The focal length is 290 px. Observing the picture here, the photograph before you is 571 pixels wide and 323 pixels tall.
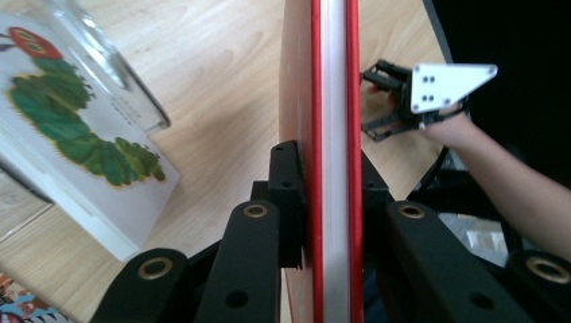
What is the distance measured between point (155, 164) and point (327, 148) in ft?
0.776

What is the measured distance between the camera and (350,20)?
74 mm

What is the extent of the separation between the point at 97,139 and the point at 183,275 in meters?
0.197

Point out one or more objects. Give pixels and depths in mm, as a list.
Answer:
- plate (445, 84): 333 mm
- caterpillar book (81, 141): 197 mm

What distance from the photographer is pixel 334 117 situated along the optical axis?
0.075 metres

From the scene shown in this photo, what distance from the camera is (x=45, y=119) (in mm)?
179

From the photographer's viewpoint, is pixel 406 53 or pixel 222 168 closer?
pixel 222 168

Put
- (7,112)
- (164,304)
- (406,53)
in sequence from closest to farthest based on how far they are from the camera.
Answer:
(164,304) < (7,112) < (406,53)

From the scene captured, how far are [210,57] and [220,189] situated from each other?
0.498 feet

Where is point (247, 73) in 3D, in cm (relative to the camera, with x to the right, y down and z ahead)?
(-4.6, -10.7, 35.5)

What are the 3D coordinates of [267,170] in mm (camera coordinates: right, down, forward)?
(-23, 11, 372)

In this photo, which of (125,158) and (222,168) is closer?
(125,158)

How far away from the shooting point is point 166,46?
12.12 inches

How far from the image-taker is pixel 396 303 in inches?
2.69

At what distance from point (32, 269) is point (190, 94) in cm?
21.6

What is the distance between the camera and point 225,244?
6.5cm

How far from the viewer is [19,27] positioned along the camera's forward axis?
0.687 ft

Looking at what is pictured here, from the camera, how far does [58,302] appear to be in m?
0.265
